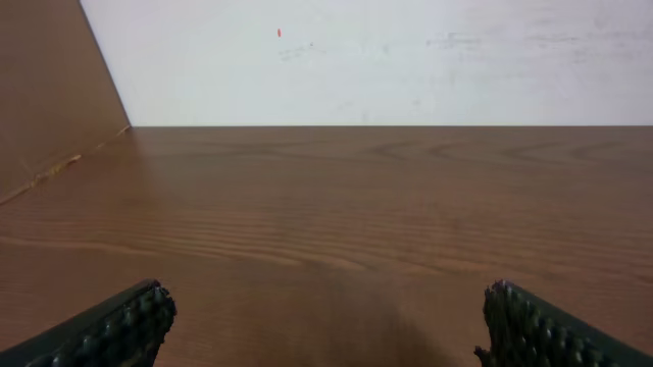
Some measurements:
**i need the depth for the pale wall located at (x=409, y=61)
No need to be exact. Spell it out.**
fifty-four centimetres

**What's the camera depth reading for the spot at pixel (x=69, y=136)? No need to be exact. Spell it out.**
fifty-seven centimetres

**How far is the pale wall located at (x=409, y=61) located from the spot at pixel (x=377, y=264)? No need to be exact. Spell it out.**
thirty-seven centimetres

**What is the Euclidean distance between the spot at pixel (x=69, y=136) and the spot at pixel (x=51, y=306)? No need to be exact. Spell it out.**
thirty-eight centimetres

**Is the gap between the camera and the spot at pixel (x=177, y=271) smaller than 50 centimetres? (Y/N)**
Y

